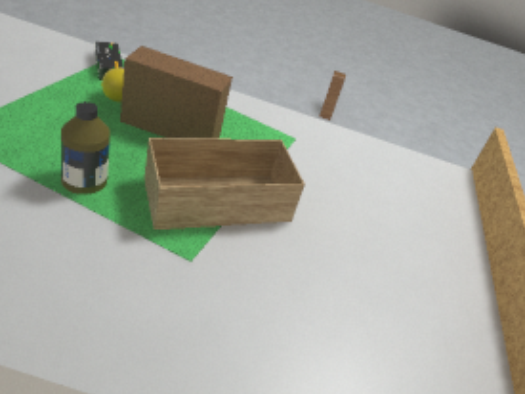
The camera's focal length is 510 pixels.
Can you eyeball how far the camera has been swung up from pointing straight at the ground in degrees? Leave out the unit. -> 51
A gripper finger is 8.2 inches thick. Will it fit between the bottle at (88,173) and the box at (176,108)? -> nope
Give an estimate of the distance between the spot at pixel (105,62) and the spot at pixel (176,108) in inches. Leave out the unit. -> 10.1
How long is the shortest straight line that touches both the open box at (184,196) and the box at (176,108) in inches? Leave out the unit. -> 2.8
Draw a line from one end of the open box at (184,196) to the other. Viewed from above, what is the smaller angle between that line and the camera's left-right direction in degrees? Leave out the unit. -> 17
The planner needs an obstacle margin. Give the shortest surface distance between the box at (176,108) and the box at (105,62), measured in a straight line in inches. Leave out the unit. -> 3.9
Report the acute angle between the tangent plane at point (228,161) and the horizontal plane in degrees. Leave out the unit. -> 90
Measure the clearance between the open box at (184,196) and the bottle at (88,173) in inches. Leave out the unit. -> 2.3
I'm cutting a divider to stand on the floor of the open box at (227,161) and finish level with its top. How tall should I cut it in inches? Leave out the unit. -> 3.2
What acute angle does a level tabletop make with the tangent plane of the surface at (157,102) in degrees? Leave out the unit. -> 90
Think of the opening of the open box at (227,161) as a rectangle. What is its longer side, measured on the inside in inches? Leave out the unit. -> 8.9
